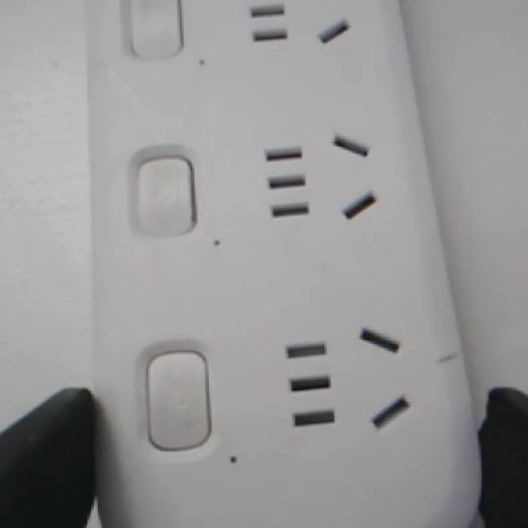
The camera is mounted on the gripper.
Two claims: the end switch is to the left of the power strip, or the end switch is to the right of the power strip, from the camera's view. Which direction appears in the false claim: left or right?
a. right b. left
a. right

From the camera's view, which way should the end switch not be slid if it is meant to get closer to the power strip sideways: right or left?
a. left b. right
a. left

